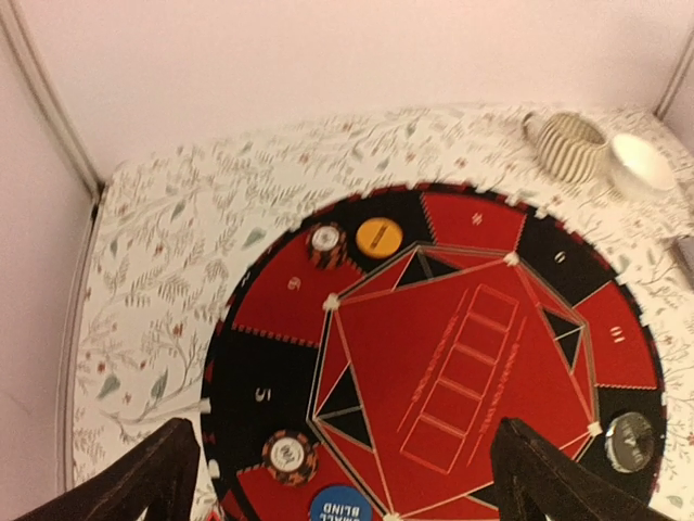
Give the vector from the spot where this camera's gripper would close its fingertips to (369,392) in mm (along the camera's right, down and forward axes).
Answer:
(22, 66, 209)

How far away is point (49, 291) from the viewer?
1.187 ft

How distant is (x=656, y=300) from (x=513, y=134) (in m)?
0.328

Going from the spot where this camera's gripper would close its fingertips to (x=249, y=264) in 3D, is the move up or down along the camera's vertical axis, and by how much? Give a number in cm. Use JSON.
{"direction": "up", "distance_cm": 4.3}

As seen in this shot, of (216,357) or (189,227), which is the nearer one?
(216,357)

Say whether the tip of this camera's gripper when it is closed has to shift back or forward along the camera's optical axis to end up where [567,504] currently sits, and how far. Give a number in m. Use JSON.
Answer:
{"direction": "back", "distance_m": 0.040}

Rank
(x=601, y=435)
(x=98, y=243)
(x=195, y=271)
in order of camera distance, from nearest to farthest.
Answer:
(x=601, y=435)
(x=195, y=271)
(x=98, y=243)

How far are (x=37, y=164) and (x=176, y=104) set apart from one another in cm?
21.4

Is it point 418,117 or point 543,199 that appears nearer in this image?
point 543,199

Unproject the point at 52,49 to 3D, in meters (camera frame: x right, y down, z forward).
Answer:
(-0.376, -0.266, 0.323)

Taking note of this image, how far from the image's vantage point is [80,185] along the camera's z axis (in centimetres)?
46.9

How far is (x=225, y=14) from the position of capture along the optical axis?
1.227 ft

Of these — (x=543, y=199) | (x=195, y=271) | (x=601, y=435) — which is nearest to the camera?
(x=601, y=435)

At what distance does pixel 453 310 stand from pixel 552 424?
0.148 m

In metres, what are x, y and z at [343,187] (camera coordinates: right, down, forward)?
(0.000, -0.084, 0.448)

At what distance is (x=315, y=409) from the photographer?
29.5 centimetres

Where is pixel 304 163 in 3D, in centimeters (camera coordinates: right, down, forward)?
(-5.2, -12.1, 47.6)

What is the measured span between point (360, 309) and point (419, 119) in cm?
33.5

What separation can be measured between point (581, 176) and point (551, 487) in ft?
1.610

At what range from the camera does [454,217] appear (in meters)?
0.416

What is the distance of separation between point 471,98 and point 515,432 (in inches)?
23.41

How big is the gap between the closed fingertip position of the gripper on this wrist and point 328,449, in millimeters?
211

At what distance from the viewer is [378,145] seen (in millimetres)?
496

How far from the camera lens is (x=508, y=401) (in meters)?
0.292

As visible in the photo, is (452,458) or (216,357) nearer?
(452,458)

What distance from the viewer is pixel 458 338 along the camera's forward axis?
33.1cm

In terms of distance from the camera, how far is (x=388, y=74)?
498 mm
